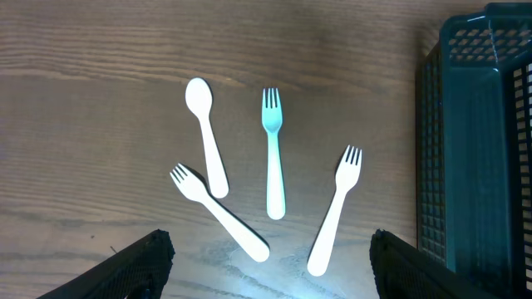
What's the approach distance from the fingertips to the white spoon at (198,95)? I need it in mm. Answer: I'd say 276 millimeters.
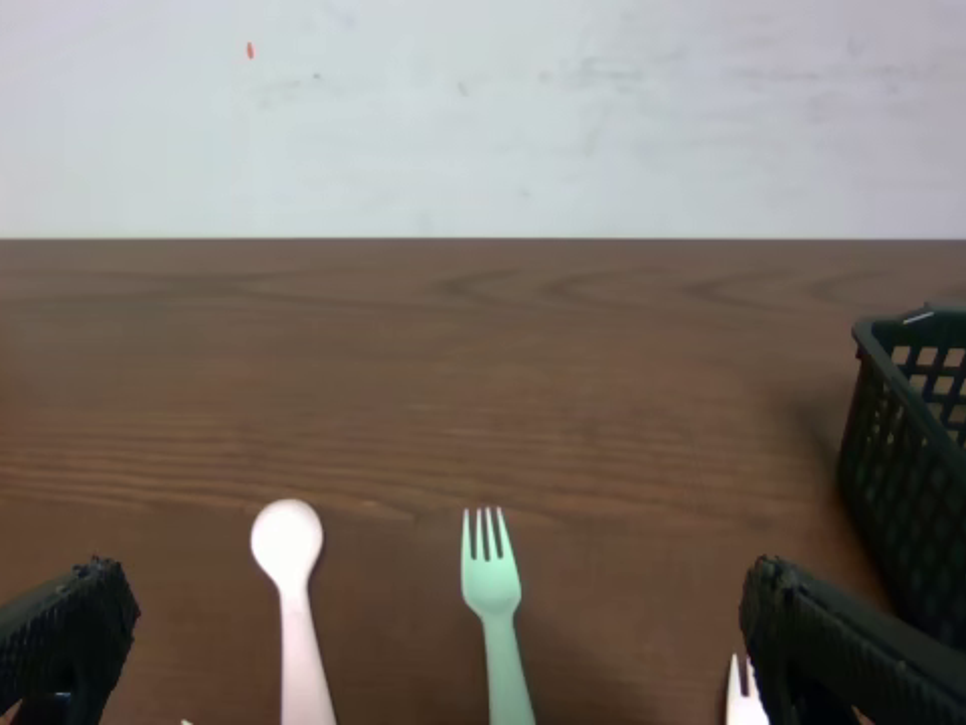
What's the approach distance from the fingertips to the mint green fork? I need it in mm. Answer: I'd say 150 millimeters.
